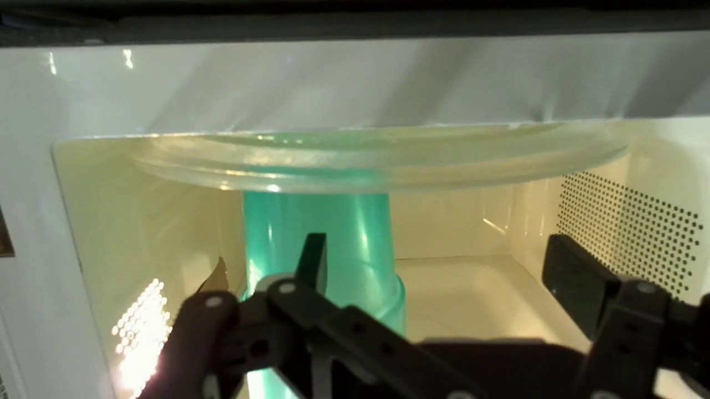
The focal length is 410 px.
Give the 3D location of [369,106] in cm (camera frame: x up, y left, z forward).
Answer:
(3.5, -0.4, 14.9)

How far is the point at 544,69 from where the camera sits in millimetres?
149

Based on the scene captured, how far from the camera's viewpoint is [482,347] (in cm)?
9.4

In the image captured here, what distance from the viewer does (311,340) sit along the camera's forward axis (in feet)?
0.32

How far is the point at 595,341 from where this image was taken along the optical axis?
3.43 inches

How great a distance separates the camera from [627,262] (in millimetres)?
292

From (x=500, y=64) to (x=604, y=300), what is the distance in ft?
0.28

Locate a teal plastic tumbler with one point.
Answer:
[344, 222]

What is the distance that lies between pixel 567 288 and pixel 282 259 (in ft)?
0.39

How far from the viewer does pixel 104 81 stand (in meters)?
0.14

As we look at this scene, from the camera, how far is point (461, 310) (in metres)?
0.38

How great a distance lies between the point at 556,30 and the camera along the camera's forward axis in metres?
0.15

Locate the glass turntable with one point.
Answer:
[498,166]

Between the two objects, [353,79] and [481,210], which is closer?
[353,79]

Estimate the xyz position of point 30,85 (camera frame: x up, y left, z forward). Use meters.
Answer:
(0.040, 0.113, 0.140)

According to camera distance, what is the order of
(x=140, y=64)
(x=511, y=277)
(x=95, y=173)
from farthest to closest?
(x=511, y=277), (x=95, y=173), (x=140, y=64)

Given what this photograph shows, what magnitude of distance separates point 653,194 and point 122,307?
31.4 cm

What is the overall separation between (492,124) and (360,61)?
0.06 meters

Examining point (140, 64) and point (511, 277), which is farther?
point (511, 277)
